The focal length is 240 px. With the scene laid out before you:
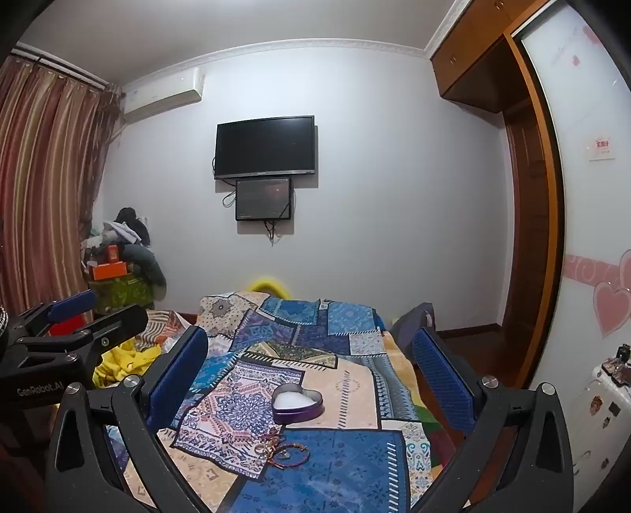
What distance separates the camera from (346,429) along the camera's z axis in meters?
0.341

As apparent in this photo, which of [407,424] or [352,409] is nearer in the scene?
[407,424]

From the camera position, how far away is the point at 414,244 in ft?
5.452

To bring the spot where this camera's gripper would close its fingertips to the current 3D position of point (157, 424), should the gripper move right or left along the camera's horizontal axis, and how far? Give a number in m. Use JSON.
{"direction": "left", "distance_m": 0.057}

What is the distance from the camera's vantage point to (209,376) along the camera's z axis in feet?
1.607

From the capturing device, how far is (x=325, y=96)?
152.9cm

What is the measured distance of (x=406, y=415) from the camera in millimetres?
364

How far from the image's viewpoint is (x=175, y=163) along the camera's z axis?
166.2 centimetres

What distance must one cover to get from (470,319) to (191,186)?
2.557m

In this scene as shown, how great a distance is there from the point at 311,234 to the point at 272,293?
0.511 meters

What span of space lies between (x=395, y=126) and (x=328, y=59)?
79.7 cm

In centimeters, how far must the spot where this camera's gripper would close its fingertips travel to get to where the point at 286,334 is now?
81.6

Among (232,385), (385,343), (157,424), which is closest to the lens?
(157,424)

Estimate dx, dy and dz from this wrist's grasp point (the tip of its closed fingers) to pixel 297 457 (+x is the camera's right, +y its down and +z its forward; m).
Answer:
(-0.016, 0.266, 0.158)

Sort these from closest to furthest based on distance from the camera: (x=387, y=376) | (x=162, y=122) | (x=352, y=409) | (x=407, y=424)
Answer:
(x=407, y=424), (x=352, y=409), (x=387, y=376), (x=162, y=122)

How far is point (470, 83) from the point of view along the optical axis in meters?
1.116

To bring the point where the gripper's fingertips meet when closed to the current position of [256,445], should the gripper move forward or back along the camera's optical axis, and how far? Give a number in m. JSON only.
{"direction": "forward", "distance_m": 0.180}

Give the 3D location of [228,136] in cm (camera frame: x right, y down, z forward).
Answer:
(-57.7, -90.8, 154.0)

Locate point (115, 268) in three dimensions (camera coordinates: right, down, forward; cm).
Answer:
(-136.0, 5.3, 133.6)

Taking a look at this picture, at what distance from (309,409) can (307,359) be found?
0.708ft

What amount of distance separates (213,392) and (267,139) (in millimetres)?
1581

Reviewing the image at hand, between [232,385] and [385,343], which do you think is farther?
[385,343]

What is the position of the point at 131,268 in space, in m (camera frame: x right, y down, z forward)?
(-1.333, 0.057, 1.502)

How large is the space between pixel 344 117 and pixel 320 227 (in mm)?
855

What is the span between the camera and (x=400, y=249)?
1672mm

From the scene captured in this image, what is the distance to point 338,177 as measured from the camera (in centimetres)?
162.2

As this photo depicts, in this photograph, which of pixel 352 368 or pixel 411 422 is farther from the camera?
pixel 352 368
